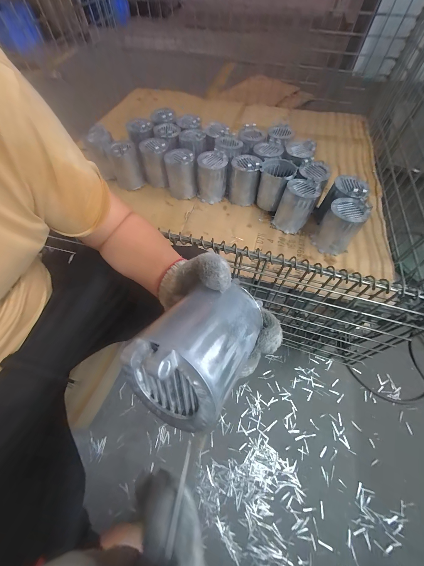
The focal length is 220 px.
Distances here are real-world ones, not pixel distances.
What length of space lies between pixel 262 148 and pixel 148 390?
0.718 metres

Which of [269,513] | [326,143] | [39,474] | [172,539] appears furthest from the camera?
[326,143]

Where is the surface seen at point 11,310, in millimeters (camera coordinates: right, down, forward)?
(-306, 41, 331)

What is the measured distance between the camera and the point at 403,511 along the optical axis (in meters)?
0.588

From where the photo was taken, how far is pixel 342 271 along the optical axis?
0.425 meters

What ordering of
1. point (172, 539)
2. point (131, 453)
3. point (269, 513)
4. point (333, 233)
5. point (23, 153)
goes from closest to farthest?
point (172, 539)
point (23, 153)
point (333, 233)
point (269, 513)
point (131, 453)

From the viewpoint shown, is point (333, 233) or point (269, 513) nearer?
point (333, 233)

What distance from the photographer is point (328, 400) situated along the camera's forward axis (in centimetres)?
73.6

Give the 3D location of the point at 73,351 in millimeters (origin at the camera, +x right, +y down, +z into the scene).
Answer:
(-277, 137, 435)

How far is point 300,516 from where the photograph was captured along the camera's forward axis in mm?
593

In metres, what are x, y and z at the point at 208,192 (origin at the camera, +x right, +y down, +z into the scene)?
(-0.009, -0.274, 0.663)

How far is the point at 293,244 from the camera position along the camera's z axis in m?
0.589

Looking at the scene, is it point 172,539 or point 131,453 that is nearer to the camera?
point 172,539

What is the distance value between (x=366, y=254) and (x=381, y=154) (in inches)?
17.40

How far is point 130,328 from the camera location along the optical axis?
0.468 metres

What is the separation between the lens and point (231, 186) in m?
0.653

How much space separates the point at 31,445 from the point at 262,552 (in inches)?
25.60

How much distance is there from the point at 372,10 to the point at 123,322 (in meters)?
1.260

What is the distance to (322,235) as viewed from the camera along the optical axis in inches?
22.51

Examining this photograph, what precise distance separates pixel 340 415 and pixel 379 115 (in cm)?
111.6

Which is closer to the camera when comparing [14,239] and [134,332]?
[14,239]

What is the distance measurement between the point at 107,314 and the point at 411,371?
3.204 ft

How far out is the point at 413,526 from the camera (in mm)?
573
